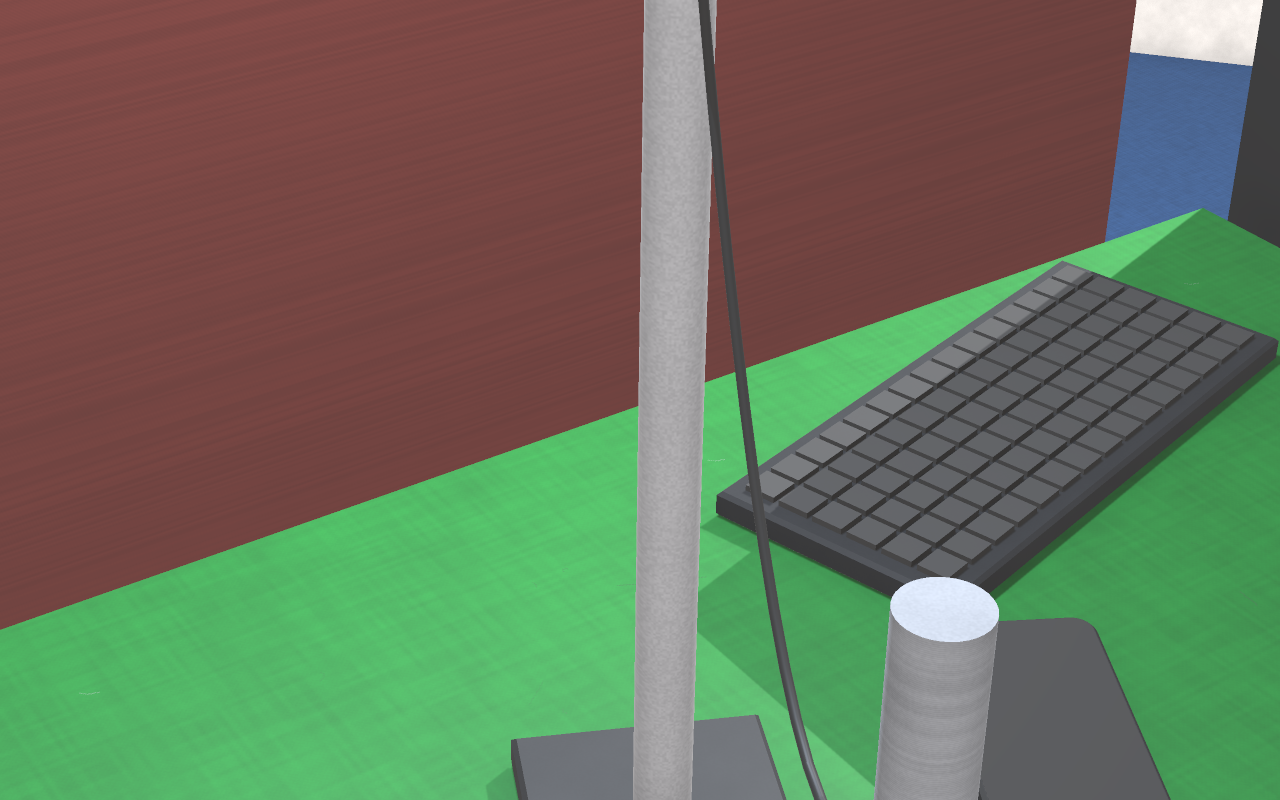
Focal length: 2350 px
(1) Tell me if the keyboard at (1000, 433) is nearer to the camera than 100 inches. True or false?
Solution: True
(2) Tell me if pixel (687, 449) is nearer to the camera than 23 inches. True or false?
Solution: False
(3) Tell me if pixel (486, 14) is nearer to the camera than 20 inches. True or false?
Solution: False
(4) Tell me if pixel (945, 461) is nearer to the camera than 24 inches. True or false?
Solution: False
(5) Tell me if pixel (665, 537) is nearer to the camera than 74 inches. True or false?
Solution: True
